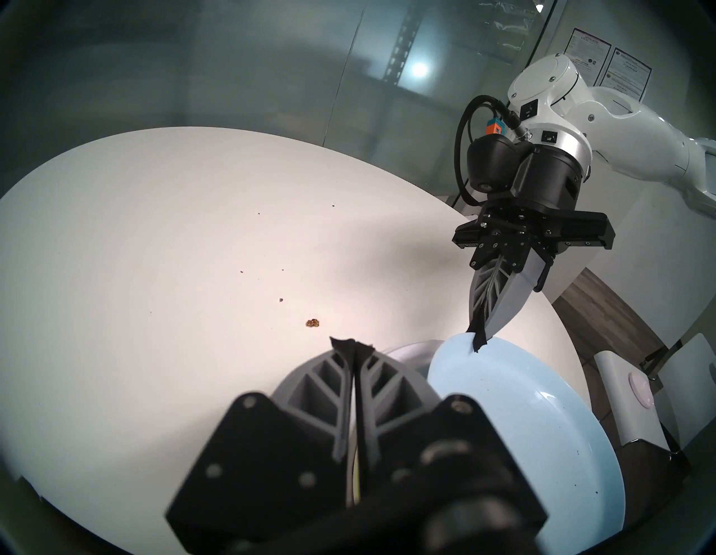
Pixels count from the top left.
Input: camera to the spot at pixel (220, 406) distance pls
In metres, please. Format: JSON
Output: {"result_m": 0.177}
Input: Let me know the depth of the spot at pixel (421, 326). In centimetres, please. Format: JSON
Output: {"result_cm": 30.9}
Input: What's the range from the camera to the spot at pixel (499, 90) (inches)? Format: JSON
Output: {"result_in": 54.2}
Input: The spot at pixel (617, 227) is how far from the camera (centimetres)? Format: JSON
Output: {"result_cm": 132.9}
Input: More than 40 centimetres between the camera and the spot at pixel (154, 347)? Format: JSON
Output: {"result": false}
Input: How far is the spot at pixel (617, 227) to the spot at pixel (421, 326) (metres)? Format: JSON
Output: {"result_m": 1.798}
